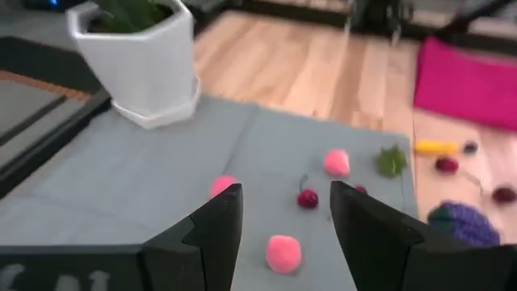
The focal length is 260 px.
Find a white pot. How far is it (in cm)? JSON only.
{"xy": [140, 61], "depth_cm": 29.3}
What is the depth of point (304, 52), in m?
0.541
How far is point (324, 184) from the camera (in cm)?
31.9
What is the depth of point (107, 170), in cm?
32.4
